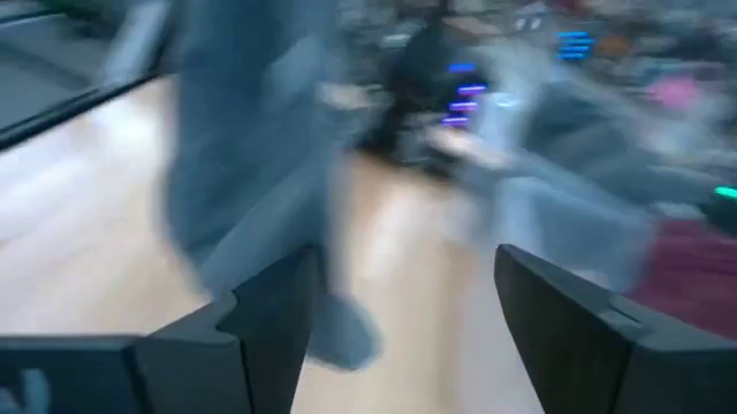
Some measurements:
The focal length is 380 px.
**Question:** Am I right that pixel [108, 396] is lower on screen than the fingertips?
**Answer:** Yes.

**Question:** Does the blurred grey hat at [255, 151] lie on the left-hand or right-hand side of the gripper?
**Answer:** Left, as far as I can tell.

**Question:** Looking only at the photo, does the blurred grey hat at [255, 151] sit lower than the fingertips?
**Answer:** No.

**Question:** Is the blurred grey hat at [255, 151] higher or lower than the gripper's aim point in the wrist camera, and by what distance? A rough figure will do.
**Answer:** Move 3 centimeters up.

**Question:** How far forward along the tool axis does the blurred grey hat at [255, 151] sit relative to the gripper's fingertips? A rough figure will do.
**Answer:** 2 centimeters forward.

